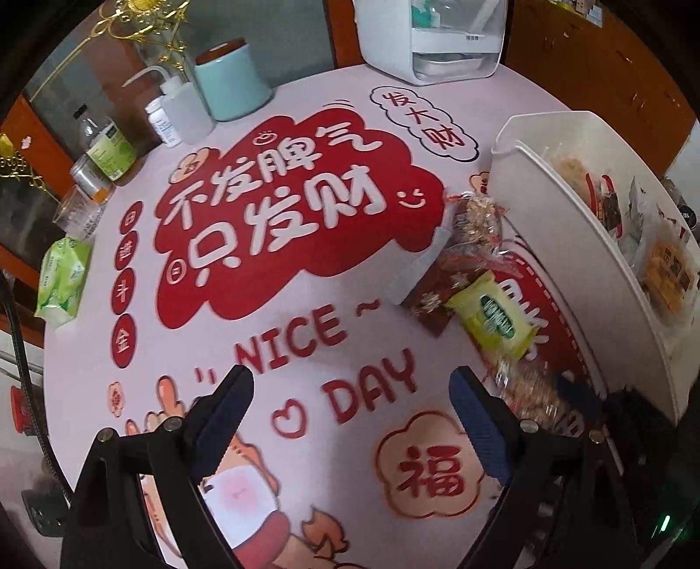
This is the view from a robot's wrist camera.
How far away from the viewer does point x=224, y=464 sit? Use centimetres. around 17.0 centimetres
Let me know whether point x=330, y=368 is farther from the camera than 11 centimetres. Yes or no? yes
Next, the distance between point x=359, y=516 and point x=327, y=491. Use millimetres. around 31 millimetres
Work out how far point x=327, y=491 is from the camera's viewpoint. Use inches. around 6.2 inches
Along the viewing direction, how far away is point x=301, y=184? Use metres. around 0.264 metres
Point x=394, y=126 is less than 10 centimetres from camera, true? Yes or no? no
